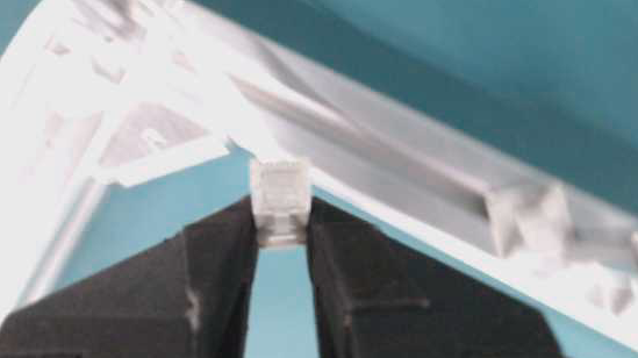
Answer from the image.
The small white plug appears at a camera distance of 6 inches.
